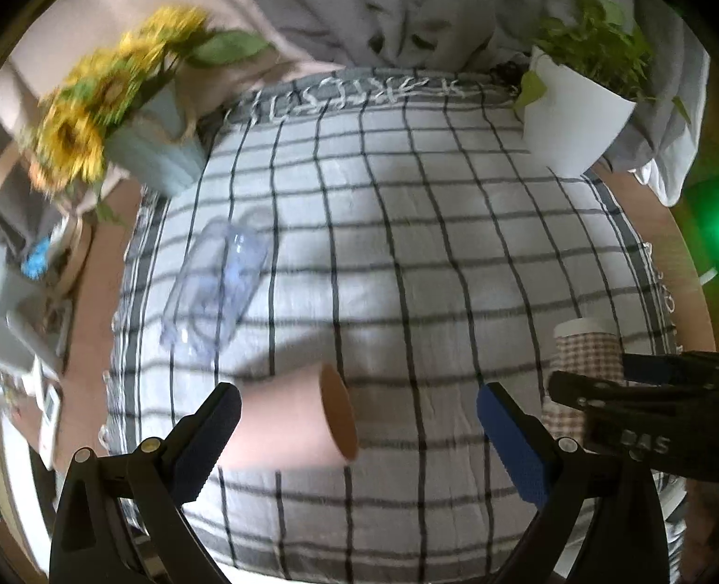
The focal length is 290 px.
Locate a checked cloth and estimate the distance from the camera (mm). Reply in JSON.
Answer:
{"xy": [409, 249], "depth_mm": 268}

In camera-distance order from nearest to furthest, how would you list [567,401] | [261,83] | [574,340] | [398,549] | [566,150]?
1. [567,401]
2. [574,340]
3. [398,549]
4. [566,150]
5. [261,83]

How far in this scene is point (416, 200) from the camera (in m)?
0.290

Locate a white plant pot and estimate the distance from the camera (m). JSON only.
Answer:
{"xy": [572, 123], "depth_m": 0.215}

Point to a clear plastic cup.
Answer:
(218, 286)

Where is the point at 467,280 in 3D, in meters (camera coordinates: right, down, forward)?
(0.099, -0.011, 0.250)

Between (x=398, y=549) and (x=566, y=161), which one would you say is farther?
(x=566, y=161)

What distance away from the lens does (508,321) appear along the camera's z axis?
23.1 cm

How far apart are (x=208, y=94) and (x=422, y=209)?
1.247 ft

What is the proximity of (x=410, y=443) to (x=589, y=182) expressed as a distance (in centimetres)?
40.2

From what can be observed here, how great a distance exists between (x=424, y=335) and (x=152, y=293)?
31.6cm

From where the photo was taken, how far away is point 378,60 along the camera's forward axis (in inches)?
13.01

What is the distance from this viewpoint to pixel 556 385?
12.9cm

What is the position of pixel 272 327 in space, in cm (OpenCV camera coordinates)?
(-8.0, 3.2, 25.4)

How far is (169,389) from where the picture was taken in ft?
0.786

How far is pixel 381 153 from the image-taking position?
0.325 m

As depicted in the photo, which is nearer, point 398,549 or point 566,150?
point 398,549

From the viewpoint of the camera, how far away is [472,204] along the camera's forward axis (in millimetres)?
282

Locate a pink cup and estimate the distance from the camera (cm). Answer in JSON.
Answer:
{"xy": [293, 421], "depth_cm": 15.5}

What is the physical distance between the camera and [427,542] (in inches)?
6.45

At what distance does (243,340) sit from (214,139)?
35.6cm
